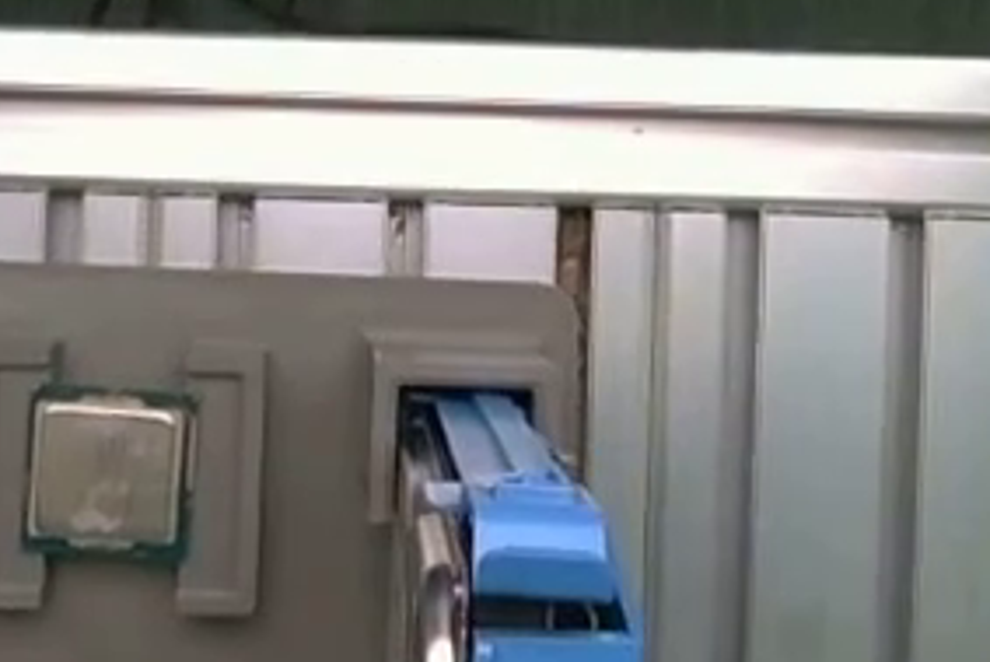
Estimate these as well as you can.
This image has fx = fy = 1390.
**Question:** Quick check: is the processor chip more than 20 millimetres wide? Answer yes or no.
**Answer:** yes

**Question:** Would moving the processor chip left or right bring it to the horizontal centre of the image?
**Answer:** right

